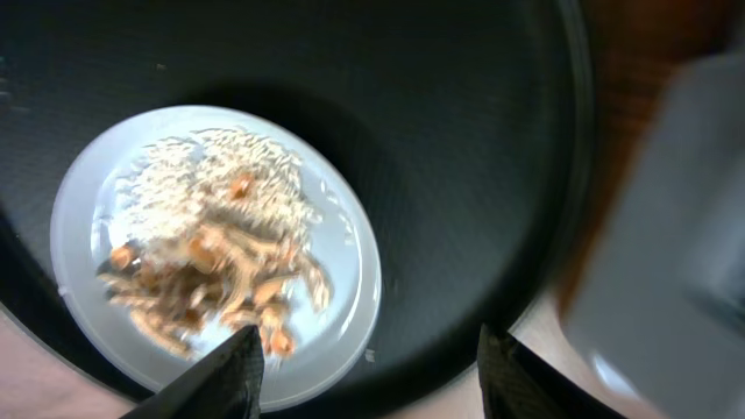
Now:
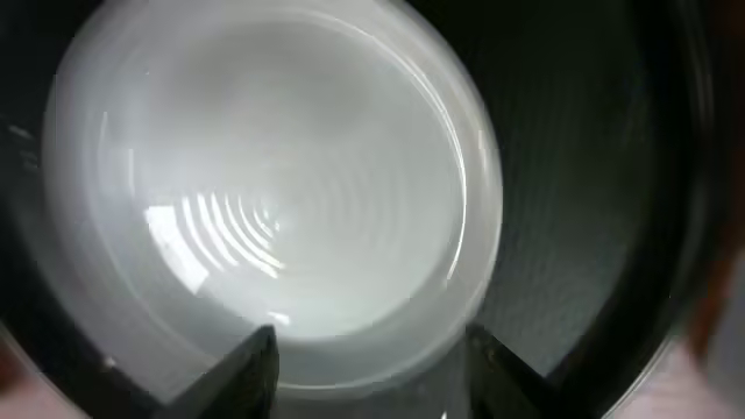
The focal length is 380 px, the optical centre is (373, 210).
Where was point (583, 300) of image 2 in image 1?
[497, 257]
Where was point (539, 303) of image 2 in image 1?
[465, 255]
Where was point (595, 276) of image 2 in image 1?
[508, 239]
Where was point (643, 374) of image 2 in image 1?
[531, 317]
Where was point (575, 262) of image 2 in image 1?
[495, 227]
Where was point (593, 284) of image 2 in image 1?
[505, 245]
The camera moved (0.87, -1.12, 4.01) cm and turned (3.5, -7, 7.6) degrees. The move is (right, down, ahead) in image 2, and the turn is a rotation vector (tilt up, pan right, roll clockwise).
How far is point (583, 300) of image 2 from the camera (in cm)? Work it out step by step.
In image 1: (497, 257)
Lens distortion: small
Without the rotation = (497, 257) rotated by (-3.5, 7, -7.6) degrees = (559, 263)
Parallax in y = 263 - 300 = -37 px
Pixels from centre = 263 - 210 = 53 px
Depth = (focal length * move down - pixels from centre * move ahead) / parallax = (380 * (-1.12) - 53 * 4.01) / (-37) = (-425.6 - 212.53) / (-37) = -638.13 / (-37) = 17.2 cm
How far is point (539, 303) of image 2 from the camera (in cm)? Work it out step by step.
In image 1: (465, 255)
Lens distortion: small
Without the rotation = (465, 255) rotated by (-3.5, 7, -7.6) degrees = (524, 265)
Parallax in y = 265 - 303 = -38 px
Pixels from centre = 265 - 210 = 55 px
Depth = (focal length * move down - pixels from centre * move ahead) / parallax = (380 * (-1.12) - 55 * 4.01) / (-38) = (-425.6 - 220.55) / (-38) = -646.15 / (-38) = 17.0 cm
